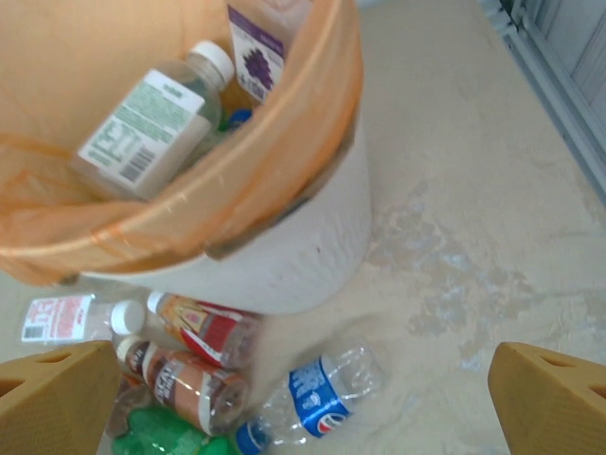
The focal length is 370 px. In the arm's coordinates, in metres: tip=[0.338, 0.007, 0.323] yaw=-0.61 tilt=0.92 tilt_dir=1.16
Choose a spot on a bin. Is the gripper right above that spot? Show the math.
Bin: pixel (70, 71)
Spot straight below the gripper: (387, 385)
Error right in the picture ≈ -0.218 m
Error up in the picture ≈ 0.234 m
Picture right, in the arm's axes = (cos(yaw), sin(yaw)) = (cos(-0.61), sin(-0.61)) = (0.820, -0.573)
Picture up, in the arm's axes = (-sin(yaw), cos(yaw)) = (0.573, 0.820)
Move = error right × picture right + error up × picture up = -0.218 × (0.820, -0.573) + 0.234 × (0.573, 0.820) = (-0.045, 0.317) m
Goal = tip + move = (0.338, 0.007) + (-0.045, 0.317) = (0.293, 0.324) m
Distance to move = √((-0.045)² + 0.317²) = 0.320 m
Lined up (within 0.02 m)? 0.320 ≥ 0.02, so no
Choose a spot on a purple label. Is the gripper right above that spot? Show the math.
Purple label: pixel (237, 18)
Spot straight below the gripper: (387, 385)
Error right in the picture ≈ -0.068 m
Error up in the picture ≈ 0.240 m
Picture right, in the arm's axes = (cos(yaw), sin(yaw)) = (cos(-0.61), sin(-0.61)) = (0.820, -0.573)
Picture up, in the arm's axes = (-sin(yaw), cos(yaw)) = (0.573, 0.820)
Move = error right × picture right + error up × picture up = -0.068 × (0.820, -0.573) + 0.240 × (0.573, 0.820) = (0.082, 0.236) m
Goal = tip + move = (0.338, 0.007) + (0.082, 0.236) = (0.420, 0.243) m
Distance to move = √(0.082² + 0.236²) = 0.250 m
Lined up (within 0.02 m)? 0.250 ≥ 0.02, so no
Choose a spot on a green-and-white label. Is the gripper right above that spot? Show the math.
Green-and-white label: pixel (127, 146)
Spot straight below the gripper: (387, 385)
Error right in the picture ≈ -0.164 m
Error up in the picture ≈ 0.163 m
Picture right, in the arm's axes = (cos(yaw), sin(yaw)) = (cos(-0.61), sin(-0.61)) = (0.820, -0.573)
Picture up, in the arm's axes = (-sin(yaw), cos(yaw)) = (0.573, 0.820)
Move = error right × picture right + error up × picture up = -0.164 × (0.820, -0.573) + 0.163 × (0.573, 0.820) = (-0.041, 0.228) m
Goal = tip + move = (0.338, 0.007) + (-0.041, 0.228) = (0.297, 0.235) m
Distance to move = √((-0.041)² + 0.228²) = 0.232 m
Lined up (within 0.02 m)? 0.232 ≥ 0.02, so no
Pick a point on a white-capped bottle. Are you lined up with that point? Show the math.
White-capped bottle: pixel (156, 133)
Spot straight below the gripper: (387, 385)
Error right in the picture ≈ -0.145 m
Error up in the picture ≈ 0.177 m
Picture right, in the arm's axes = (cos(yaw), sin(yaw)) = (cos(-0.61), sin(-0.61)) = (0.820, -0.573)
Picture up, in the arm's axes = (-sin(yaw), cos(yaw)) = (0.573, 0.820)
Move = error right × picture right + error up × picture up = -0.145 × (0.820, -0.573) + 0.177 × (0.573, 0.820) = (-0.017, 0.228) m
Goal = tip + move = (0.338, 0.007) + (-0.017, 0.228) = (0.321, 0.235) m
Distance to move = √((-0.017)² + 0.228²) = 0.229 m
Lined up (within 0.02 m)? 0.229 ≥ 0.02, so no
